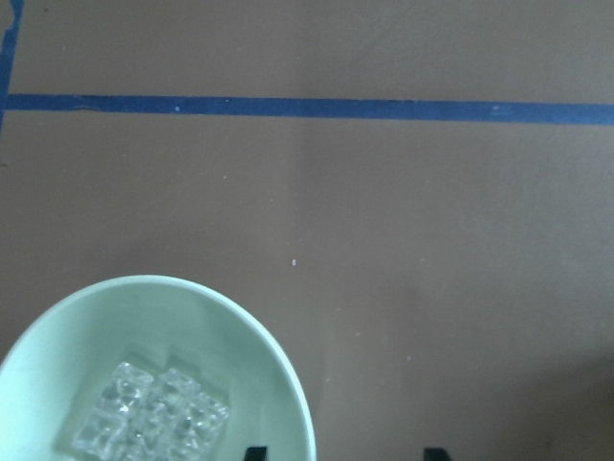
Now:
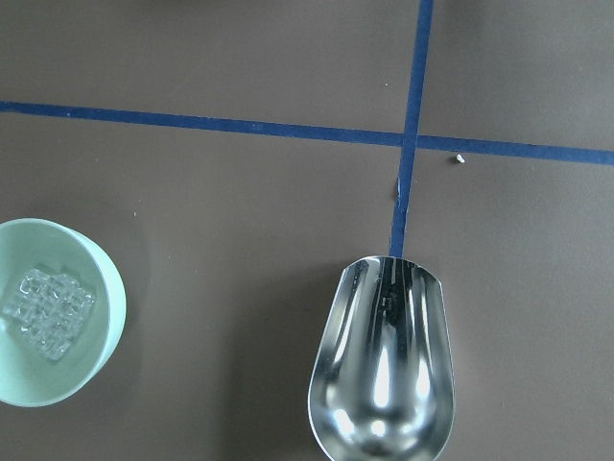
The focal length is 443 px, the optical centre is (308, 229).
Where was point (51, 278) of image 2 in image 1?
[155, 377]
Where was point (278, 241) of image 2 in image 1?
[561, 300]
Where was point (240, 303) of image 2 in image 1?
[499, 413]
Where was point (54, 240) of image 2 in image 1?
[162, 312]
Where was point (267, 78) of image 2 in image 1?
[510, 34]
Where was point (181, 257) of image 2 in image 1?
[382, 334]
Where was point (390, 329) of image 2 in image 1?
out of view
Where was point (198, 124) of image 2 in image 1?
[397, 112]
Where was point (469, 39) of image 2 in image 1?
out of view
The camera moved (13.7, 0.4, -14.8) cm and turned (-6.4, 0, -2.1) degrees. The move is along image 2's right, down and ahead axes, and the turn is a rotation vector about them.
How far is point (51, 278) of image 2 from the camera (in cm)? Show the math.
Same point in image 1: (155, 377)
Lens distortion: small
Corrected for the turn = (155, 377) rotated by (6.4, 0, 2.1) degrees = (155, 318)
Disparity in x = 155 − 51 = 104 px
Pixels from centre = 155 − 308 = -153 px
Depth = (focal length × move right − pixels from centre × move ahead) / disparity = (443 × 13.7 − (-153) × (-14.8)) / 104 = (6069.1 − 2264.4) / 104 = 3804.7 / 104 = 36.6 cm
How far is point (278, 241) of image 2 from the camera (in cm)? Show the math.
Same point in image 1: (561, 300)
Lens distortion: small
Corrected for the turn = (561, 300) rotated by (6.4, 0, 2.1) degrees = (556, 259)
Disparity in x = 556 − 278 = 278 px
Pixels from centre = 556 − 308 = 248 px
Depth = (focal length × move right − pixels from centre × move ahead) / disparity = (443 × 13.7 − 248 × (-14.8)) / 278 = (6069.1 − (-3670.4)) / 278 = 9739.5 / 278 = 35.0 cm
